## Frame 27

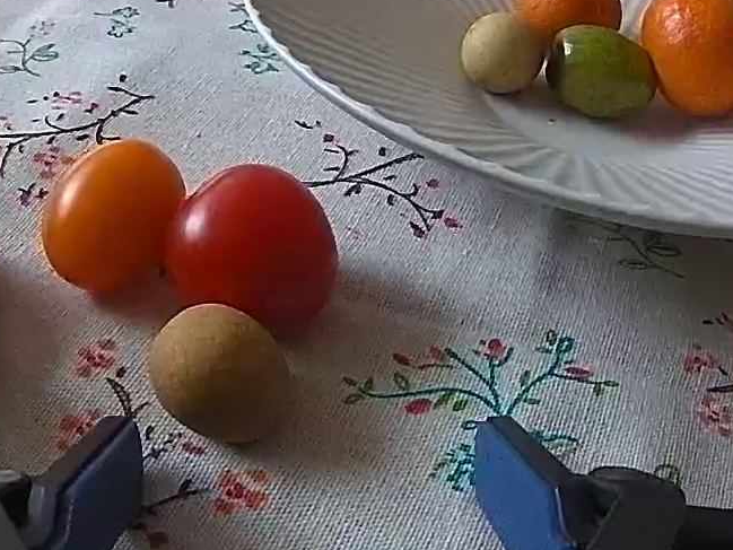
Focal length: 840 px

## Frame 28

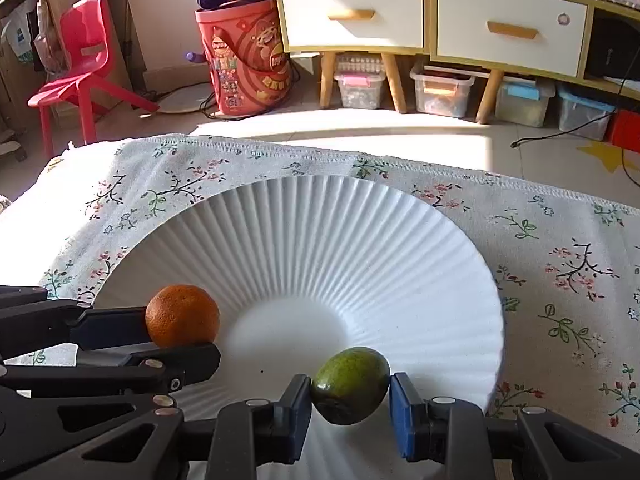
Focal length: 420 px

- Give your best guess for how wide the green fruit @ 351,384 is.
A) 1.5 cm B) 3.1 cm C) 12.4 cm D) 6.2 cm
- B)
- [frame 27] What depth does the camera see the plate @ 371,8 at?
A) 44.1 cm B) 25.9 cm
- B)
